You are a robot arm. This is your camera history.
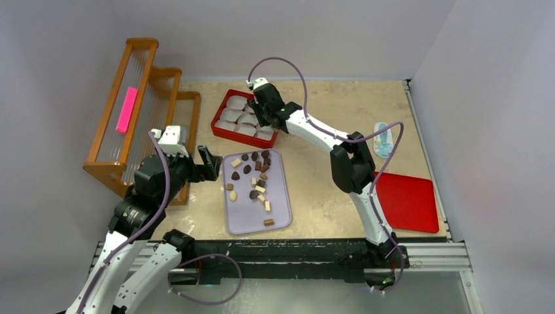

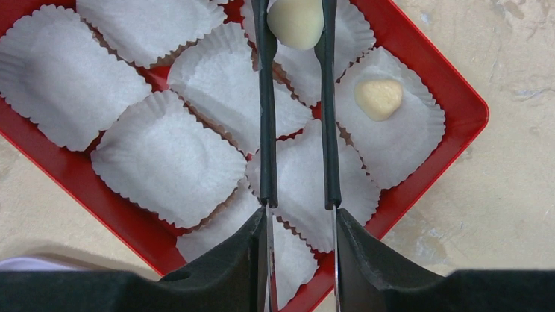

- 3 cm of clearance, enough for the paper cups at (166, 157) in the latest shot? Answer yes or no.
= No
